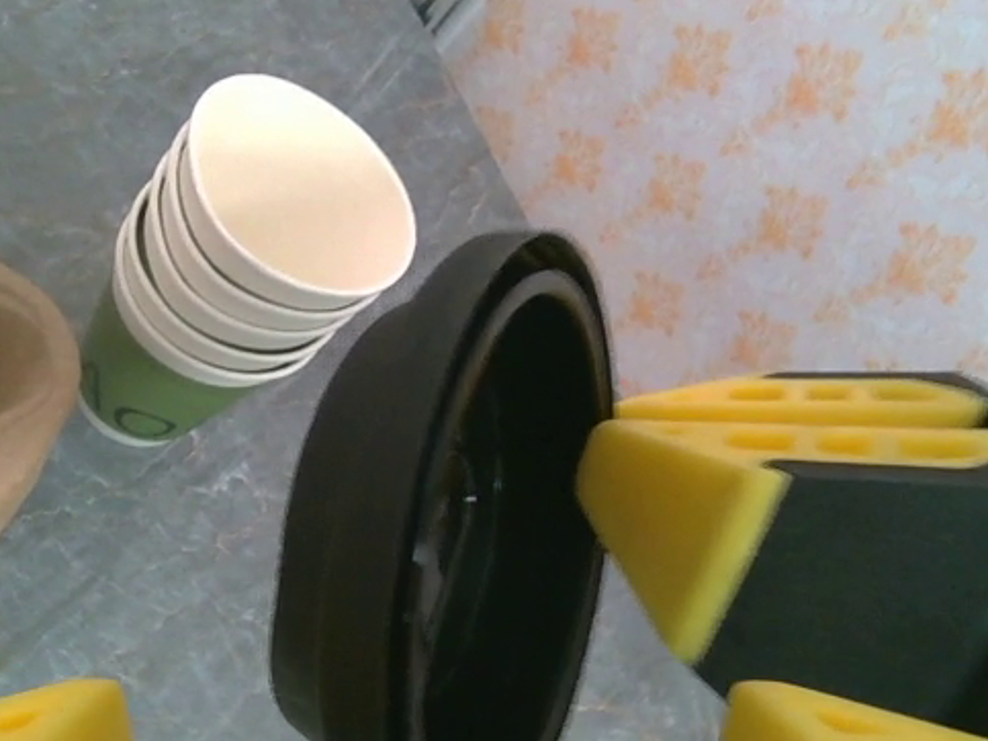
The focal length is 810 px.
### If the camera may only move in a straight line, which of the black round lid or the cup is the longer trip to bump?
the cup

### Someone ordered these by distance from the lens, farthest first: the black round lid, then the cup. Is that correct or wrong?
wrong

